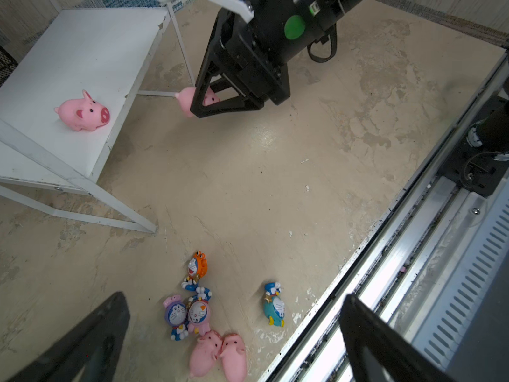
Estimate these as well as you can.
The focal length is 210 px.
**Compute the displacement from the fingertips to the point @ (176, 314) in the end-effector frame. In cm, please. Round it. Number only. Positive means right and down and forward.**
(-8, 18, 12)

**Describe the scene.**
A black robot gripper reaches over a worn beige floor beside a white metal-framed stand. Pink pigs and several small colorful figurines are spread around the scene. A metal rail runs along the right side.

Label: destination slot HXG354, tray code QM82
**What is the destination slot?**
HXG354

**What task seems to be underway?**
Moving small toy figurines

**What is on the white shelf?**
A pink pig figurine is on the white shelf.

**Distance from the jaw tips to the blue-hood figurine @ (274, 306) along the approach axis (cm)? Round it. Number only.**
12

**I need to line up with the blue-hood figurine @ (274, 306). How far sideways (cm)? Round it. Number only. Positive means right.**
5

